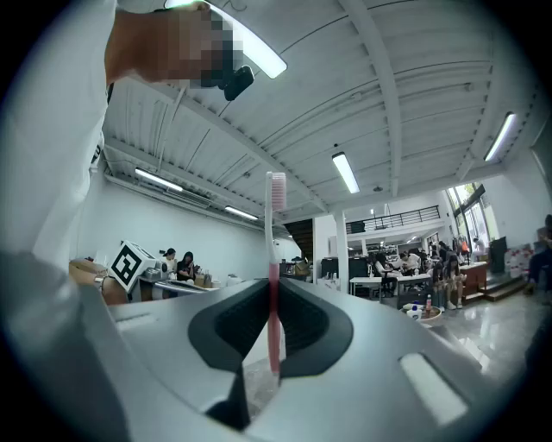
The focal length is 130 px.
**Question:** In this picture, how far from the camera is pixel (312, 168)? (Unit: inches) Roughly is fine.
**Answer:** Maybe 93 inches.

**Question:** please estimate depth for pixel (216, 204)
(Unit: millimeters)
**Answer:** 4020 millimeters from the camera.

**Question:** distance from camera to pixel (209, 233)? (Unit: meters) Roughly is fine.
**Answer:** It's 4.34 meters away.

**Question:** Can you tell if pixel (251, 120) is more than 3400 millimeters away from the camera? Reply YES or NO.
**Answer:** NO

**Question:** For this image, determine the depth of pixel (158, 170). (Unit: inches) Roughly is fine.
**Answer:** Estimated at 84 inches.

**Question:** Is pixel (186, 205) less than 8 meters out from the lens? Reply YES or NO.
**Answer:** YES

